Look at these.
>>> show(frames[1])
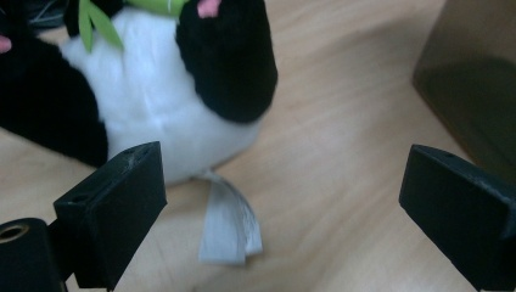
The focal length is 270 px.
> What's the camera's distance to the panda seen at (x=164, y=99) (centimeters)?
Relative to the camera, the panda seen at (x=164, y=99) sits at a depth of 15.0 centimetres.
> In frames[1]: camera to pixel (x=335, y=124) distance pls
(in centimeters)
The range from the camera to pixel (x=335, y=124) is 23.6 centimetres.
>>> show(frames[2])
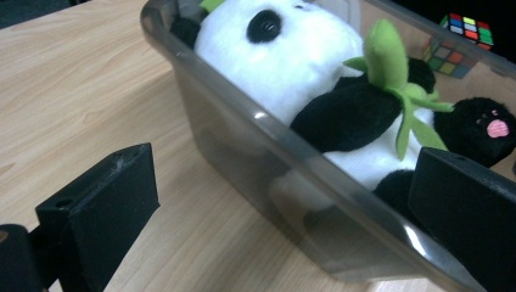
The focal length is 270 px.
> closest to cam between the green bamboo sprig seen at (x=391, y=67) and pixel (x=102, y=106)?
Between the green bamboo sprig seen at (x=391, y=67) and pixel (x=102, y=106), the one more in the foreground is the green bamboo sprig seen at (x=391, y=67).
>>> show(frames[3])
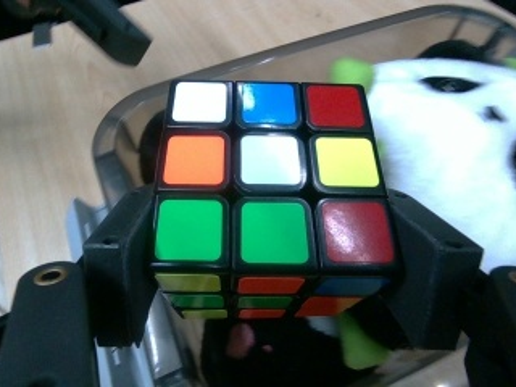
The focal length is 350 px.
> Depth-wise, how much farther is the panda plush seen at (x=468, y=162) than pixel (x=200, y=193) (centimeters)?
The depth offset of the panda plush seen at (x=468, y=162) relative to pixel (x=200, y=193) is 6.9 centimetres.
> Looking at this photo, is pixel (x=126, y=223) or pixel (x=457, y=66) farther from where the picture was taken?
Of pixel (x=126, y=223) and pixel (x=457, y=66), the one farther from the camera is pixel (x=457, y=66).
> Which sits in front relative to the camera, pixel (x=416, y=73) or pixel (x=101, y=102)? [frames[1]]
Of the two, pixel (x=416, y=73) and pixel (x=101, y=102), the one nearest the camera is pixel (x=101, y=102).
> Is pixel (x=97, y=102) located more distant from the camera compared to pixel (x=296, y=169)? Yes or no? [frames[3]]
Yes
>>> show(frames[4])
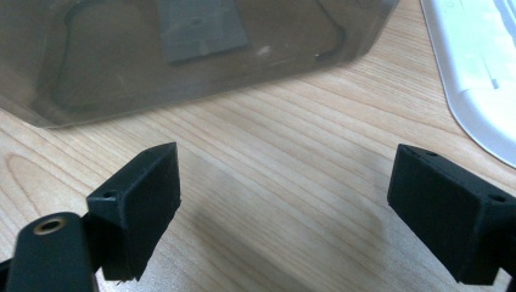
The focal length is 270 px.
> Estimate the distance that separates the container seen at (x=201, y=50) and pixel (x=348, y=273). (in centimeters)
In the real scene, the container seen at (x=201, y=50) and pixel (x=348, y=273) are separated by 10.6 centimetres, point to point.
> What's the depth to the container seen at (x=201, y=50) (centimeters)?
From the look of it, the container seen at (x=201, y=50) is 11.2 centimetres from the camera.
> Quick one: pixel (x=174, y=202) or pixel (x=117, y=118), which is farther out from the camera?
Between pixel (x=117, y=118) and pixel (x=174, y=202), the greater distance from the camera belongs to pixel (x=117, y=118).
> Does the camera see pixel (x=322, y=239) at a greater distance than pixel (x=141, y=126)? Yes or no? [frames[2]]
No
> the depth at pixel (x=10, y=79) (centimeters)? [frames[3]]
The range from the camera to pixel (x=10, y=79) is 36.0 centimetres.
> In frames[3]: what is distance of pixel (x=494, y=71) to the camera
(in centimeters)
In camera coordinates, pixel (x=494, y=71) has a depth of 18.4 centimetres.
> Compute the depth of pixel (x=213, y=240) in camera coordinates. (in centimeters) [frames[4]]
The estimated depth of pixel (x=213, y=240) from the camera is 10.6 centimetres.
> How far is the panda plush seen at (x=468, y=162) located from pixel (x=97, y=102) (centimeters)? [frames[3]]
The straight-line distance between the panda plush seen at (x=468, y=162) and pixel (x=97, y=102) is 32.9 centimetres.
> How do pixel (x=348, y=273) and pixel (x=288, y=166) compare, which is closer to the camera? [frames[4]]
Weighing pixel (x=348, y=273) against pixel (x=288, y=166) for camera distance, the nearer is pixel (x=348, y=273).
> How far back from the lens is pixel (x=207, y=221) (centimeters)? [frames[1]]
The camera sees pixel (x=207, y=221) at a depth of 18.9 centimetres.
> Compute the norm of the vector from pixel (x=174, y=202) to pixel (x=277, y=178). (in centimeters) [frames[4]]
Straight-line distance, pixel (x=174, y=202) to pixel (x=277, y=178): 4.8 centimetres.
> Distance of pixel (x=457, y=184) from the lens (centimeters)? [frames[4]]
The depth at pixel (x=457, y=184) is 6.5 centimetres.
